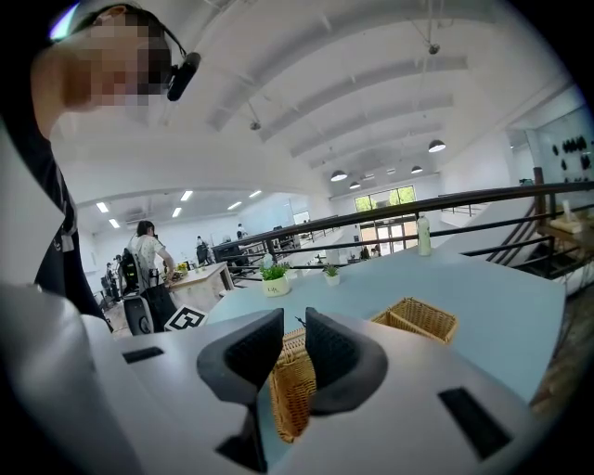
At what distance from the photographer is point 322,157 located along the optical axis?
16.147ft

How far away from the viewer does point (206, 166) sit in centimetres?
226.3

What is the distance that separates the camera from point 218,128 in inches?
91.23

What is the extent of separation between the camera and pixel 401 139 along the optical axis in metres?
3.697

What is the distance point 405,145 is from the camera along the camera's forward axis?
13.113ft

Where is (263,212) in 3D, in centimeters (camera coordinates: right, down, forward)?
(-135.3, -103.0, 538.7)

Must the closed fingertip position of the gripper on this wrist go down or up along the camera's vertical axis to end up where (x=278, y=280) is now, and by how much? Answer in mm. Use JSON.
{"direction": "down", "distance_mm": 125}

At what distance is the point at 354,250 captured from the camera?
7.340 m

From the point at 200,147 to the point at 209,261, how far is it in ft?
10.378

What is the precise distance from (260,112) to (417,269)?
3.797m

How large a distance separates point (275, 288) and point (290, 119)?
3.908 metres

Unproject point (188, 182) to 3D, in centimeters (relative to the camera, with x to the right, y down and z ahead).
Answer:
(-190.6, -99.8, 200.3)

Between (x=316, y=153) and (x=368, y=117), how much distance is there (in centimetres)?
210.1

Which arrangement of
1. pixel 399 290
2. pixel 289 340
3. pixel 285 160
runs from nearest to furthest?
pixel 289 340
pixel 399 290
pixel 285 160

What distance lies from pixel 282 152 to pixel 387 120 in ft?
11.259

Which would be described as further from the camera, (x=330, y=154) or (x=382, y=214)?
(x=330, y=154)

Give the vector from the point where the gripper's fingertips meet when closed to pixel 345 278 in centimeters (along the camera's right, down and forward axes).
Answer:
(22.1, 12.4, 48.5)

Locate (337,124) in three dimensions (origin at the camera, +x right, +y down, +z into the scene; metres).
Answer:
(1.182, -3.389, 3.394)

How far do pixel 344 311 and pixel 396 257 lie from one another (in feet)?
1.593

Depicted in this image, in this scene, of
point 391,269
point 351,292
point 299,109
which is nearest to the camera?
point 351,292

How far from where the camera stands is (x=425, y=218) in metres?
0.535

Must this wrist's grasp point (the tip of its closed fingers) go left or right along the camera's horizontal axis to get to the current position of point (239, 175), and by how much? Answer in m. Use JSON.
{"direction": "left", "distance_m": 1.313}

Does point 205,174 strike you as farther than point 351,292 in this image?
Yes

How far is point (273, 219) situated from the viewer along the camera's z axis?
5313 mm

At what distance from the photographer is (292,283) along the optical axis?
683mm

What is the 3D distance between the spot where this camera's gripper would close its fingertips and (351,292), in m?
0.441

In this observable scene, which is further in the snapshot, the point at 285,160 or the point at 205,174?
the point at 285,160
